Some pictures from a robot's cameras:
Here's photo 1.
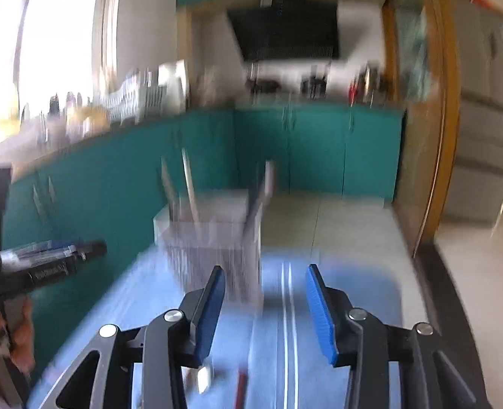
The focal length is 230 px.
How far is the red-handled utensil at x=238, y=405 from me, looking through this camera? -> ~0.21 m.
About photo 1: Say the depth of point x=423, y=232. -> ~1.04 m.
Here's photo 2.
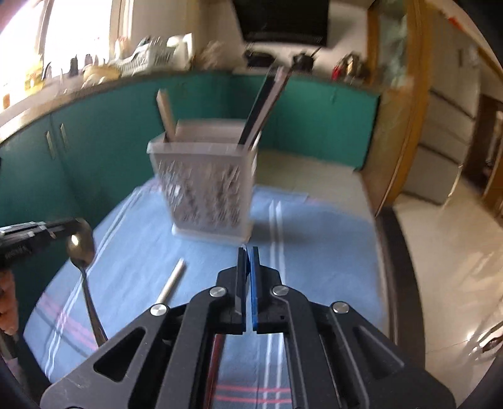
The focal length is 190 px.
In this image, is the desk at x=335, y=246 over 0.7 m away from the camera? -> No.
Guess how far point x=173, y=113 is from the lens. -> ~0.95 m.
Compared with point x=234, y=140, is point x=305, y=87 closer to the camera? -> No.
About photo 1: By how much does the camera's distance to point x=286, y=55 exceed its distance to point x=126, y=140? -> ~0.94 m.
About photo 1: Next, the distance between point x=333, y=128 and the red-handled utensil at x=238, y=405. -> ~1.68 m.
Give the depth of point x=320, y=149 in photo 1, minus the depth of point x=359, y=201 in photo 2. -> 0.37 m.
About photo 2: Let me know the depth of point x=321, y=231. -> ~0.33 m.
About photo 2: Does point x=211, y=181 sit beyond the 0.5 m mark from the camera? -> No.
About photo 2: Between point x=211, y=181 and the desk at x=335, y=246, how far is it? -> ~0.23 m.
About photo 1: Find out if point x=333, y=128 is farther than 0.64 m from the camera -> Yes.
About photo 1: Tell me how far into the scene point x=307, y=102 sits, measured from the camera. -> ~1.53 m.
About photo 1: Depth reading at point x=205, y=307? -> ~0.08 m.
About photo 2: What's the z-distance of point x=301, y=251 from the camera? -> ~0.30 m.
